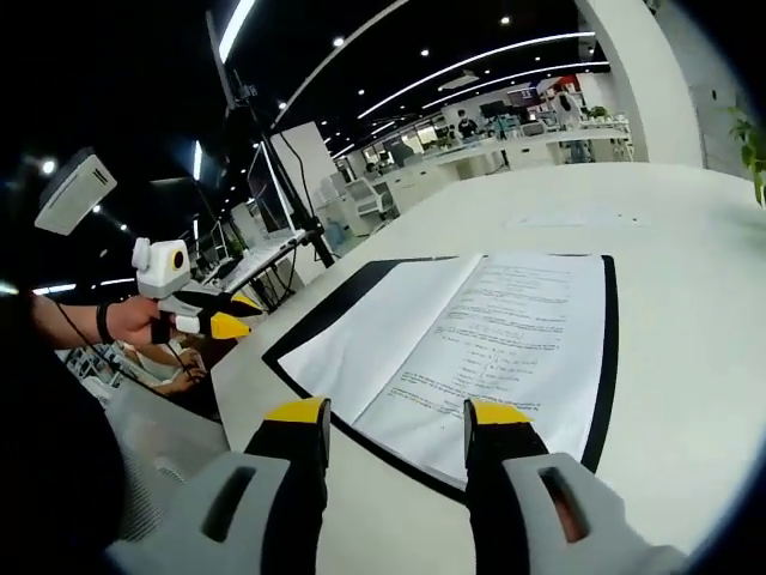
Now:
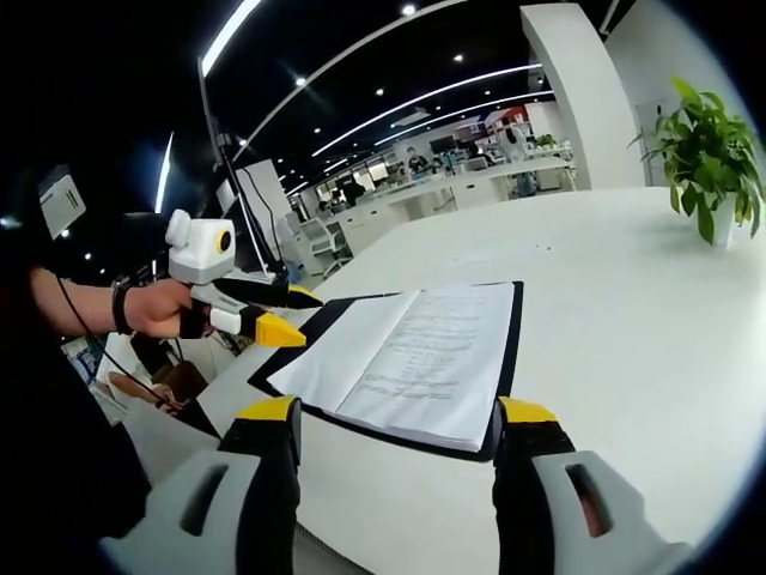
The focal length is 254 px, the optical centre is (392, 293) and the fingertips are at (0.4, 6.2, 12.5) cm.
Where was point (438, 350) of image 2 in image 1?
[511, 345]
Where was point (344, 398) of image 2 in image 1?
[368, 403]
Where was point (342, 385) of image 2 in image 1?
[369, 382]
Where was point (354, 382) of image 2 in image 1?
[386, 380]
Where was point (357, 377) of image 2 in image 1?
[390, 373]
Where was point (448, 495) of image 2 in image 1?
out of view
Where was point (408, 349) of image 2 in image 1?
[467, 339]
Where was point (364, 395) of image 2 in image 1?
[397, 405]
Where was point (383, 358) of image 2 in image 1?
[430, 349]
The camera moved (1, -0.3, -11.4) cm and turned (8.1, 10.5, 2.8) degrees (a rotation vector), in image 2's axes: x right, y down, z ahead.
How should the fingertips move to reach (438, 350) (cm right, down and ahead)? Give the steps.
Same point in image 1: (511, 345)
Lens distortion: too large to triangulate
Depth: about 33.4 cm
Right of the camera: about 6.2 cm
Down from the camera: about 7.8 cm
From the fingertips = (right, down, depth) - fingertips = (6.2, 7.8, 33.4) - (0.4, 6.2, 12.5) = (5.8, 1.6, 20.9) cm
Between the fingers? no
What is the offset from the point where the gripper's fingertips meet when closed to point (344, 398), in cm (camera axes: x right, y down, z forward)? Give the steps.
Same point in image 1: (368, 403)
Lens distortion: small
With the camera's turn undone = (368, 403) rotated by (-8.1, -10.5, -2.8) degrees = (323, 456)
Shift in y = 456 - 398 = 58 px
Pixels from centre = 456 - 293 = 163 px
Depth = (focal length * move down - pixels from centre * move ahead) / shift = (254 * (-0.3) - 163 * (-11.4)) / 58 = (-76.2 - (-1858.2)) / 58 = 1782 / 58 = 30.7 cm
Right of the camera: about -6.4 cm
Down from the camera: about 13.7 cm
From the fingertips = (right, down, depth) - fingertips = (-6.4, 13.7, 30.7) - (0.4, 6.2, 12.5) = (-6.8, 7.5, 18.2) cm
Between the fingers? no
